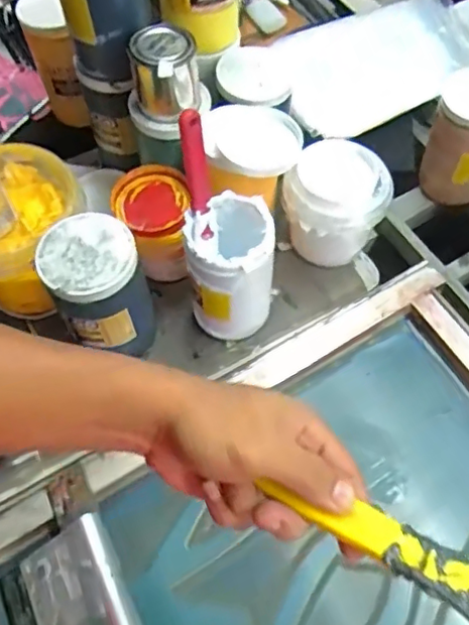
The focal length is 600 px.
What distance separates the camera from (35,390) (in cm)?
33.1

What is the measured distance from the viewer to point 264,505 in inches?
12.87

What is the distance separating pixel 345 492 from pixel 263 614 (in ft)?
1.12

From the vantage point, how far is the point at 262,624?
23.64 inches

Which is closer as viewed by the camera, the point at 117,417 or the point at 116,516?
the point at 117,417

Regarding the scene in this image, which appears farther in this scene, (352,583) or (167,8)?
(167,8)

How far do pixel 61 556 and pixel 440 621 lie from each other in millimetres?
359

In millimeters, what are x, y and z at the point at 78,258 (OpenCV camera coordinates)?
(-148, -52, 580)

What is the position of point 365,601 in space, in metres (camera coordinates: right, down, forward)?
(0.128, 0.280, 0.594)

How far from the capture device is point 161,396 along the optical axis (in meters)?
0.33

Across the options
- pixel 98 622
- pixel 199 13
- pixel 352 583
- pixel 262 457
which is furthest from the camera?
pixel 199 13

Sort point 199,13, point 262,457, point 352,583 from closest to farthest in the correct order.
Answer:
point 262,457 < point 352,583 < point 199,13

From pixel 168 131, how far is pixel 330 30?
44.6cm

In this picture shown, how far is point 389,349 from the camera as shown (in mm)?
717

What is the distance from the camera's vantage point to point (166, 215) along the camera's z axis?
0.71 metres

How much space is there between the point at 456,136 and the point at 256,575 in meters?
0.56

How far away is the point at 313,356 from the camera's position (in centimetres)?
71.5

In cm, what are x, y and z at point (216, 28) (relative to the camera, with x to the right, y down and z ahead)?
(-2.1, -33.5, 69.0)

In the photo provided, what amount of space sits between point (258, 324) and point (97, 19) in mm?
388

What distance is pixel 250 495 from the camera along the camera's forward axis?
0.33m

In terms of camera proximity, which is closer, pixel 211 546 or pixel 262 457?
pixel 262 457

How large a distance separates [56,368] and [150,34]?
1.408ft

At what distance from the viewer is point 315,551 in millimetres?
609
